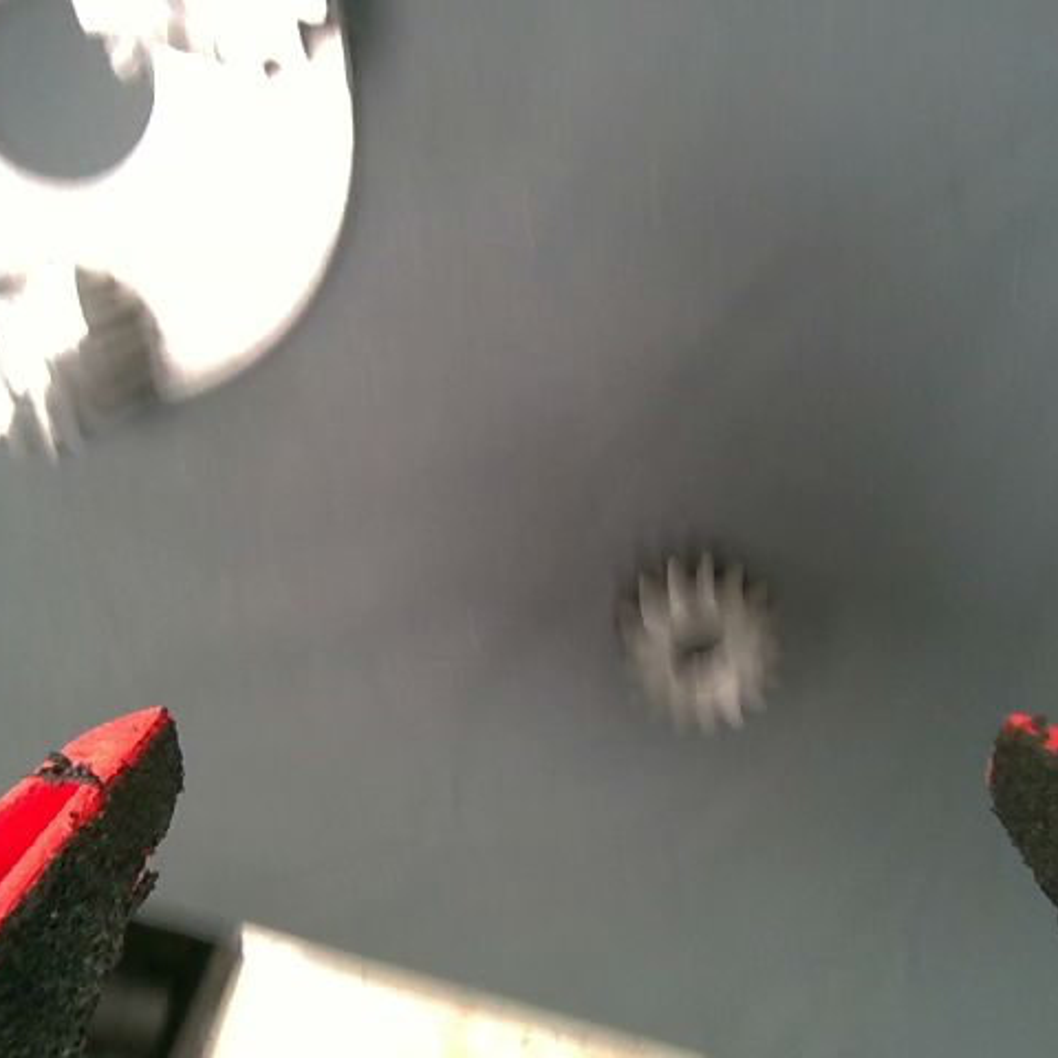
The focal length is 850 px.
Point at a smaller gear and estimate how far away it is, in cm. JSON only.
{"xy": [695, 622], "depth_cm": 24.5}
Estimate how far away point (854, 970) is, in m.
0.299
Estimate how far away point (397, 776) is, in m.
0.277
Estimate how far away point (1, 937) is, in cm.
6.4
